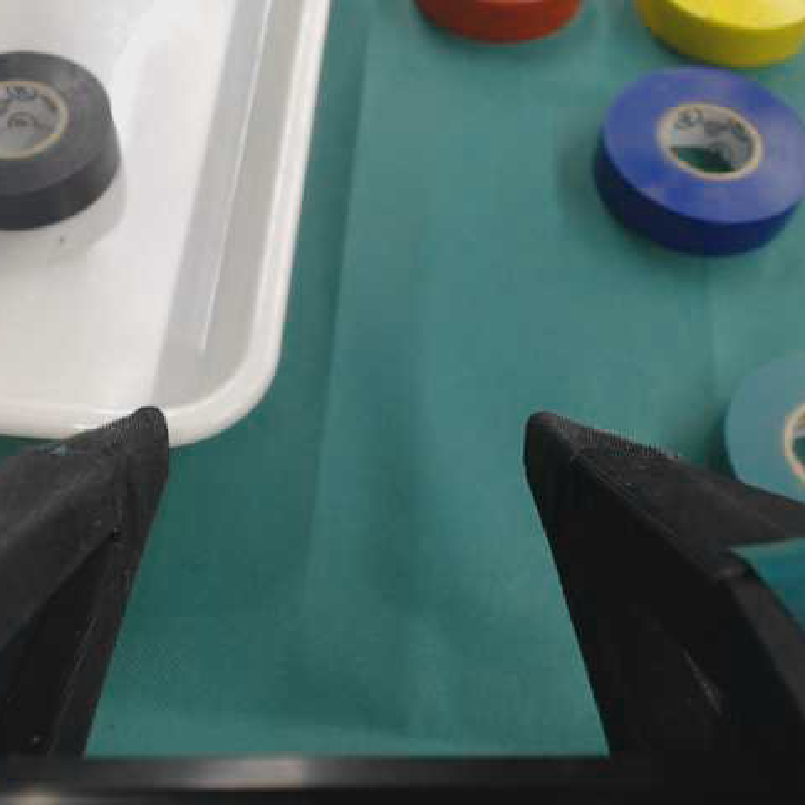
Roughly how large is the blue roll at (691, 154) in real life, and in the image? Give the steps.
Actual size ≈ 7.2 cm
Endpoints: (608, 113), (796, 206)
Size in the image = √((796 - 608)² + (206 - 113)²) = 210 px
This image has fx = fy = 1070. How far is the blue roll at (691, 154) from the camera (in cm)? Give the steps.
Distance = focal length × actual size / size in the image = 1070 × 7.2 / 210 = 36.7 cm
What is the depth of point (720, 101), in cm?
38.5
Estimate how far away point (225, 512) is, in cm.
31.2
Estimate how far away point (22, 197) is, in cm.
34.7
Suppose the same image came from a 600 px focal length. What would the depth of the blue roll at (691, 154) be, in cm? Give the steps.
Distance = focal length × actual size / size in the image = 600 × 7.2 / 210 = 20.6 cm
